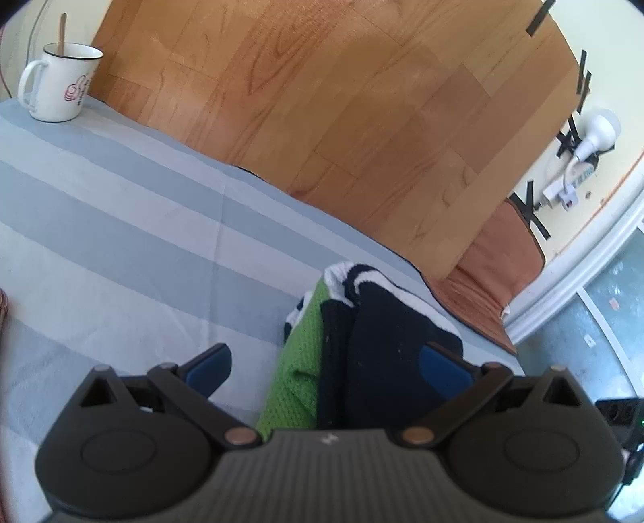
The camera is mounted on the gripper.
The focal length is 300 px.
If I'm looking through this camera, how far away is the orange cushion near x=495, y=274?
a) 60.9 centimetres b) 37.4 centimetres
a)

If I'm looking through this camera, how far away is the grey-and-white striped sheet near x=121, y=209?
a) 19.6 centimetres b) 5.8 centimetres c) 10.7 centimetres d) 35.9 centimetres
a)

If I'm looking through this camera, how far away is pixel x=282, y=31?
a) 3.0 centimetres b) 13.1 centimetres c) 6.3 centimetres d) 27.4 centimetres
d)

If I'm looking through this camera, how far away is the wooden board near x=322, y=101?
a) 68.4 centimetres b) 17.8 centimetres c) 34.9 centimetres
c)

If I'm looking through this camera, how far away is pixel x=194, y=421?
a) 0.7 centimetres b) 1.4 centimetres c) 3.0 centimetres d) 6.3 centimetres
d)

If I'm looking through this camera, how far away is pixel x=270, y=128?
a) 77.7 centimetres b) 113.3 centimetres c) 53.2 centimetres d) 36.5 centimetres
d)

